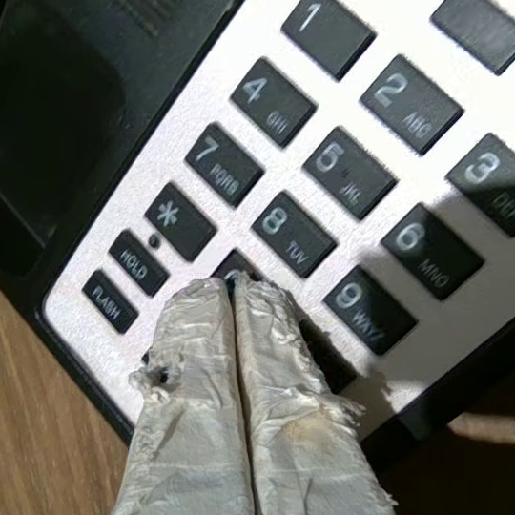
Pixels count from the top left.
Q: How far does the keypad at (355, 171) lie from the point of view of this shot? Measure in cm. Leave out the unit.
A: 11
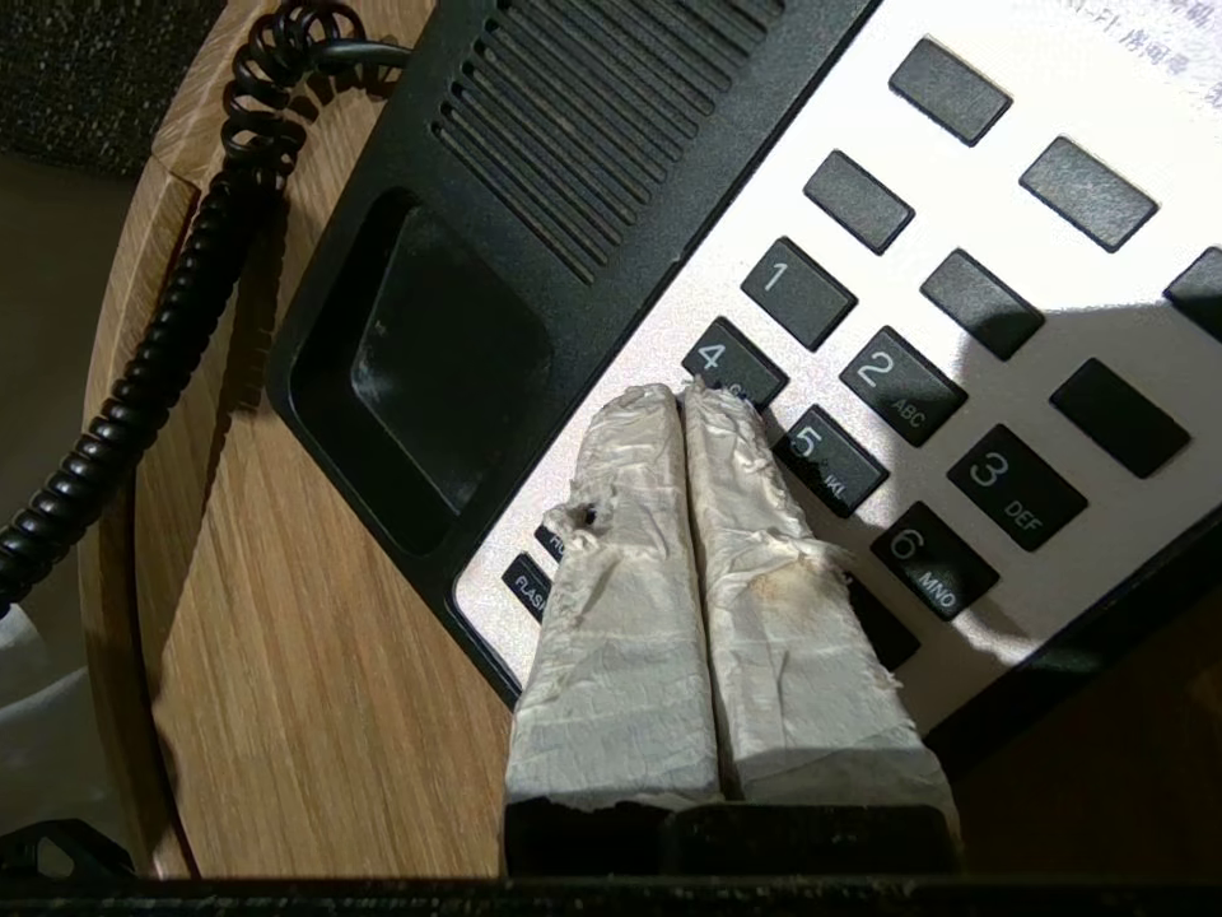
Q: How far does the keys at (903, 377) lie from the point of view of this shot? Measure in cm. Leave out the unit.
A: 11
